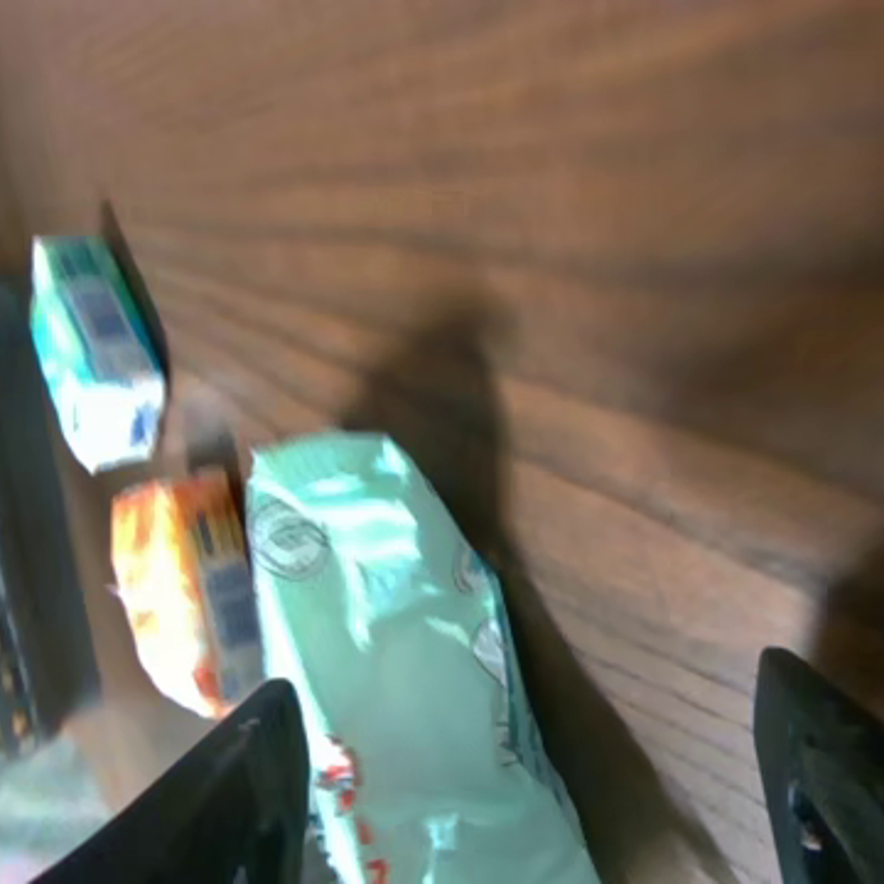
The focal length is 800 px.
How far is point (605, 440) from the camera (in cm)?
11.8
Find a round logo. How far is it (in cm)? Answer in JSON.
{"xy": [286, 536], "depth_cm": 13.6}
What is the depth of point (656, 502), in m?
0.113
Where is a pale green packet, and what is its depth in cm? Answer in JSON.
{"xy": [440, 796], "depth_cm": 12.1}
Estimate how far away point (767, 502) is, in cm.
9.8
